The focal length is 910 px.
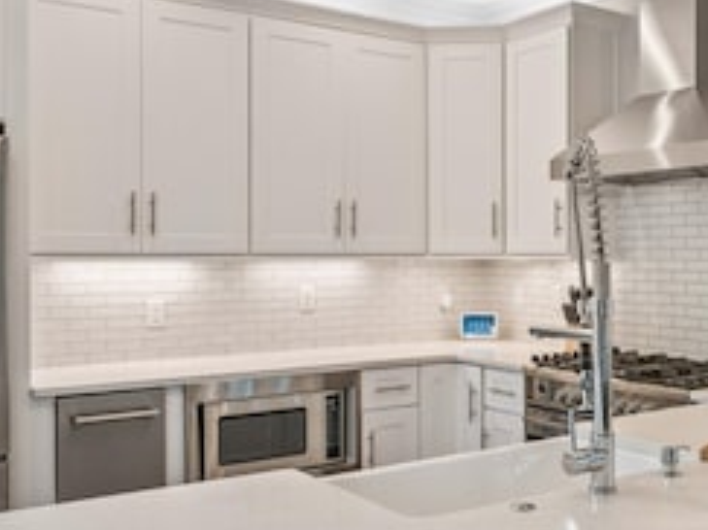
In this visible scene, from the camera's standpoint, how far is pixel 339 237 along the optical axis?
439cm

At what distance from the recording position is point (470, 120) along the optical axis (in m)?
4.53

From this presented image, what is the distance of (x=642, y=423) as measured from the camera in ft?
7.80

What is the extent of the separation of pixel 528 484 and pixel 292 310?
2.61 metres

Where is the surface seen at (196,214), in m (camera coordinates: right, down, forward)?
(-0.63, -0.22, 4.08)

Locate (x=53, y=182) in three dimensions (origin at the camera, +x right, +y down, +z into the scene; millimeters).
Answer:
(-1121, -325, 3819)

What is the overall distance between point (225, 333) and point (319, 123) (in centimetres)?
108

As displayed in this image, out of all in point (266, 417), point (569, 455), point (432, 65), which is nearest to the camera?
point (569, 455)

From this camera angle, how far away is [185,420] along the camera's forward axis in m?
3.76

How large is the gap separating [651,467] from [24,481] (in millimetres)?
2269

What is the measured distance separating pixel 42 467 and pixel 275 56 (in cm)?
195

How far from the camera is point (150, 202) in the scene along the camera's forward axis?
399 cm

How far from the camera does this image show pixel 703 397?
2.92m

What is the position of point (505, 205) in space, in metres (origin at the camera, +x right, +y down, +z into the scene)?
(0.76, -0.30, 4.47)

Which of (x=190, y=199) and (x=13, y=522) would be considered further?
(x=190, y=199)

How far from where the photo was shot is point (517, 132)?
4.39 meters

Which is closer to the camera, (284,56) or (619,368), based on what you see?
(619,368)

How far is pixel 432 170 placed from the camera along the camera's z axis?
461 centimetres

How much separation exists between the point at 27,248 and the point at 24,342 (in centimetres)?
32

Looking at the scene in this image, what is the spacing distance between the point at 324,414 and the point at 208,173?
3.78 feet

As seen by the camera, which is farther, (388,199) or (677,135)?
(388,199)

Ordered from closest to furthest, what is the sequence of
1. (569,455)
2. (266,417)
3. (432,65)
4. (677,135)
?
1. (569,455)
2. (677,135)
3. (266,417)
4. (432,65)

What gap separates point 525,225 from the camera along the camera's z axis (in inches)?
171
